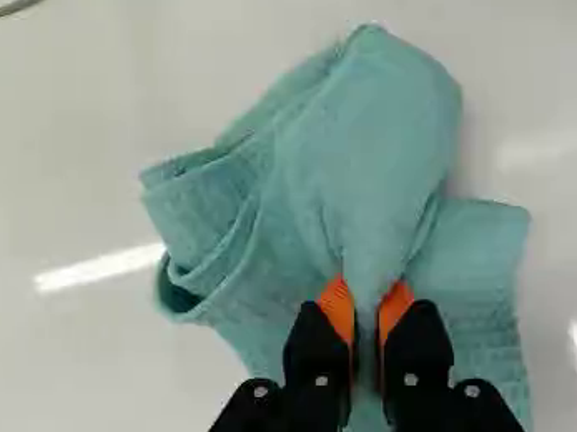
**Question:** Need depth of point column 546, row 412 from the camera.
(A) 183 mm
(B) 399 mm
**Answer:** A

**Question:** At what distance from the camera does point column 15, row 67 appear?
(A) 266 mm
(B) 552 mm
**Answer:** A

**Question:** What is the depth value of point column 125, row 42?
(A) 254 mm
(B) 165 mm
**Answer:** A

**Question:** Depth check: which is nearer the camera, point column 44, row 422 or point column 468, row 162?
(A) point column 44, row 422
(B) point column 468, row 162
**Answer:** B

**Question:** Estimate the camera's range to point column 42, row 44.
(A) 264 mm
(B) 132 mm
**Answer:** A

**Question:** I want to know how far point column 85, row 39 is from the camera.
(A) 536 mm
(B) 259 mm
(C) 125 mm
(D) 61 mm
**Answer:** B

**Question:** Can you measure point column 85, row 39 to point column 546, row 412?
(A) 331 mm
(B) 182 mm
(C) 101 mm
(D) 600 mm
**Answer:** A

